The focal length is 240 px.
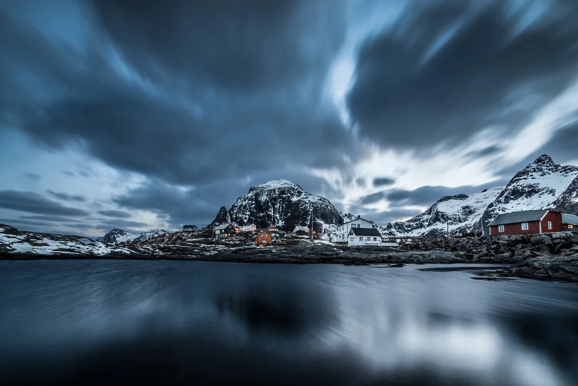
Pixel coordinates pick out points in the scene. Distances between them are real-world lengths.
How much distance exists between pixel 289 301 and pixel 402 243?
66.4 metres

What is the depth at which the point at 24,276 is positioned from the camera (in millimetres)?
20984

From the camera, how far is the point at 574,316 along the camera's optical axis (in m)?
9.88

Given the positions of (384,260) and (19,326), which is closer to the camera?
(19,326)

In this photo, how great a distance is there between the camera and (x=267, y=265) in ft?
115

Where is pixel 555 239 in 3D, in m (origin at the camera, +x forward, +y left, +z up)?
(33.34, -37.50, -6.58)

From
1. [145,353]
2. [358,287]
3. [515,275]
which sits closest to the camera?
[145,353]

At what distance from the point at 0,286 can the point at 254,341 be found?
21.3 meters

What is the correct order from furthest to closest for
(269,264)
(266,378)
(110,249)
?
(110,249) → (269,264) → (266,378)

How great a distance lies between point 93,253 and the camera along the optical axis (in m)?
47.1

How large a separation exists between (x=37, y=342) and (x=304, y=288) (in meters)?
13.0

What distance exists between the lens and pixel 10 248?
39438mm

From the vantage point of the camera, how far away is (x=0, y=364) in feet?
17.1

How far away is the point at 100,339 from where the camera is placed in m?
6.88

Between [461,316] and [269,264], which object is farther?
[269,264]

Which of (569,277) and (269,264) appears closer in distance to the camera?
(569,277)

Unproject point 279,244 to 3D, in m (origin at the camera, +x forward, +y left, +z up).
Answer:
(70.44, 2.83, -15.28)

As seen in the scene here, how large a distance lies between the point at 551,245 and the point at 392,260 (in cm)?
2074

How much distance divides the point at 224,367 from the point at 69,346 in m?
4.71

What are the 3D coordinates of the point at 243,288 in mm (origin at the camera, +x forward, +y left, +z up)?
(16141, 3088, -6490)

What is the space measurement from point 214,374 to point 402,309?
361 inches

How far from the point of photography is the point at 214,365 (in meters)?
5.22

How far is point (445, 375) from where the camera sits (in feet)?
16.4
